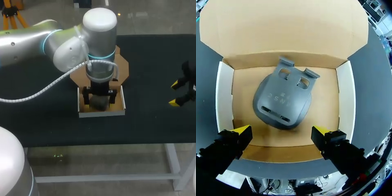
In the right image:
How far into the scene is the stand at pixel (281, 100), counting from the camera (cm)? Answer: 10.7 centimeters
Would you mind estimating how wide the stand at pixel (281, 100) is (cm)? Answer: 7.9 centimeters
